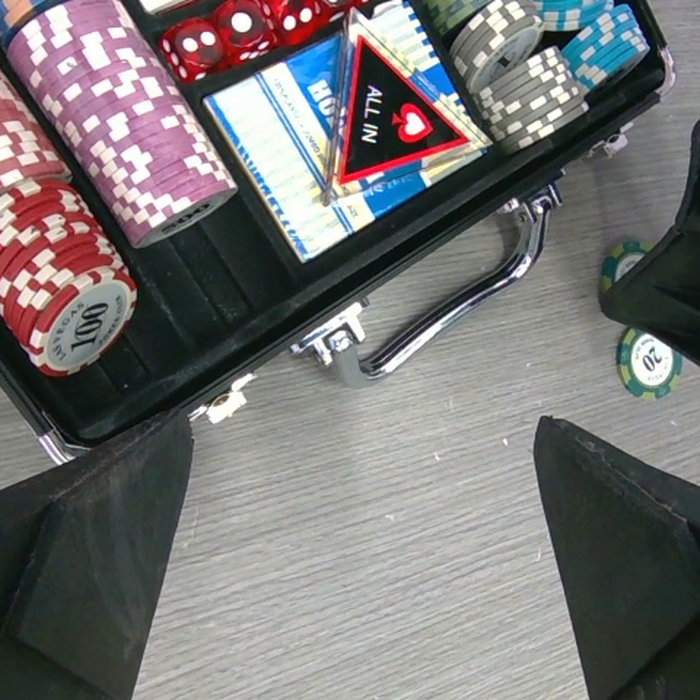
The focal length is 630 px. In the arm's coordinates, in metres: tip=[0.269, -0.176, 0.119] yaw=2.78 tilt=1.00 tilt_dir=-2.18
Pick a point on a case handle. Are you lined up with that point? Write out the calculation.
Case handle: pixel (334, 339)
Spot straight below the gripper: (267, 417)
Gap right in the picture: about 0.017 m
Gap up in the picture: about 0.029 m
Picture right, in the arm's axes = (cos(yaw), sin(yaw)) = (cos(2.78), sin(2.78)) = (-0.935, 0.354)
Picture up, in the arm's axes = (-sin(yaw), cos(yaw)) = (-0.354, -0.935)
Move = gap right * picture right + gap up * picture up = 0.017 * (-0.935, 0.354) + 0.029 * (-0.354, -0.935) = (-0.026, -0.021) m
New position = tip + move = (0.269, -0.176) + (-0.026, -0.021) = (0.243, -0.197) m
Distance to move = sqrt((-0.026)^2 + (-0.021)^2) = 0.033 m
Lined up (within 0.02 m)? 0.033 >= 0.02, so no
